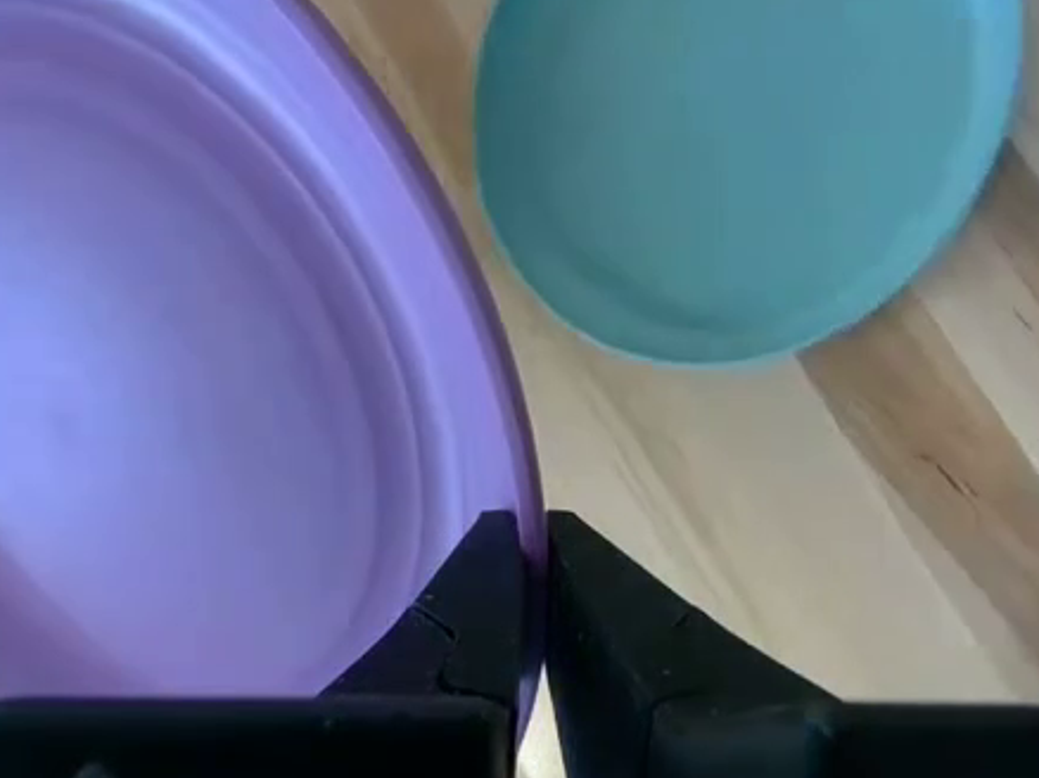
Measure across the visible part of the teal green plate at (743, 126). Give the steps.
True size: about 18.0 cm
Edges: (480, 173), (987, 173)
Size in the image = 987 - 480 = 507 px
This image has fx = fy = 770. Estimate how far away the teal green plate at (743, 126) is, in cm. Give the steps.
Depth = focal length * true size / size in the image = 770 * 18.0 / 507 = 27.3 cm
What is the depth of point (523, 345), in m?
0.349
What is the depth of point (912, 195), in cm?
24.5
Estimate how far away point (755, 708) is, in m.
0.058
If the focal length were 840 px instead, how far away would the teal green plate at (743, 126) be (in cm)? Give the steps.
Depth = focal length * true size / size in the image = 840 * 18.0 / 507 = 29.8 cm
